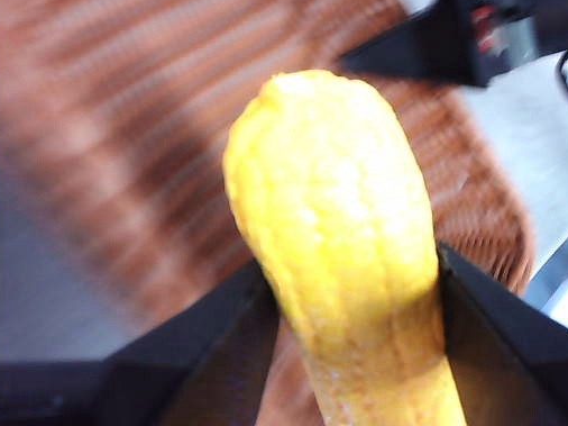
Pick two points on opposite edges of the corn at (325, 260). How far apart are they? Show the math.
Actual span ≈ 4.3 cm
Edges: (266, 276), (433, 234)
Span in the image = √((433 - 266)² + (276 - 234)²) = 172 px
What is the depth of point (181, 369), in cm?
9.1
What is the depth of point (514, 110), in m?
0.481
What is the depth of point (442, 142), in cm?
31.8
